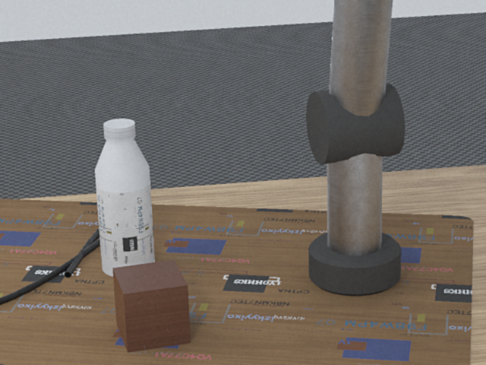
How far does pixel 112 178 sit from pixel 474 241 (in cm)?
38.0

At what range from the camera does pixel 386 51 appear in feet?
3.853

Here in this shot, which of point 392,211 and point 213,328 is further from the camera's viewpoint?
point 392,211

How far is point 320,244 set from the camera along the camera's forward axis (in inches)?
50.13

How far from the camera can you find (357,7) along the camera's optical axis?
3.740 feet

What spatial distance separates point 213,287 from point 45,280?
0.541 feet

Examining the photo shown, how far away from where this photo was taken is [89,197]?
4.942 feet

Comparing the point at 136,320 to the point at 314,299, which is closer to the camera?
the point at 136,320

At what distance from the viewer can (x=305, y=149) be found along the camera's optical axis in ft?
14.094

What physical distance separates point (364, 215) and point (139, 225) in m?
0.220

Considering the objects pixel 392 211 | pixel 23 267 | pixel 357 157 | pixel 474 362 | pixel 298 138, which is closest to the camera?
pixel 474 362

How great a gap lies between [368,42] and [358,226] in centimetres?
18.1

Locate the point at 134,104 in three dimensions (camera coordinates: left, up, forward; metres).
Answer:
(0.392, 0.282, 4.802)

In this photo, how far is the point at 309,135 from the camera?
1.245 meters

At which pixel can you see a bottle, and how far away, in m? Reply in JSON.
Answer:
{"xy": [124, 199], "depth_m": 1.269}

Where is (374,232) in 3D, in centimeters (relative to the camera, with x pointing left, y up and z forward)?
(-12.4, -4.7, 124.4)

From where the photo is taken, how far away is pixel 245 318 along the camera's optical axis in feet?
3.968

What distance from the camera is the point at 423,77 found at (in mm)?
5005
